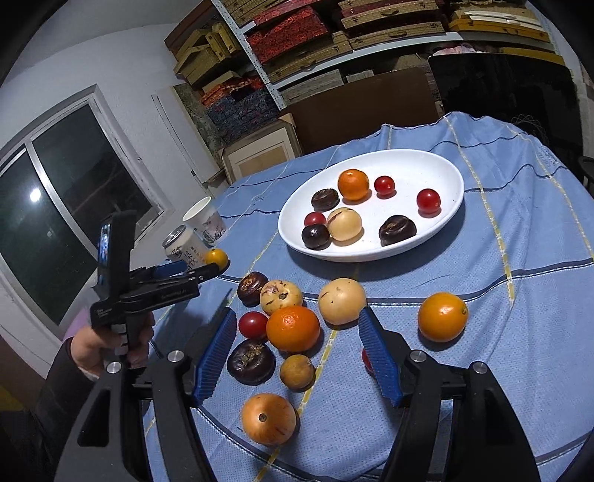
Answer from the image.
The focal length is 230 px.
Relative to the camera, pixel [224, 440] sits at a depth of 14.7cm.
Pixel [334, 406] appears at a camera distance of 14.4cm.
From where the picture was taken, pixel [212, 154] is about 154.8cm away.
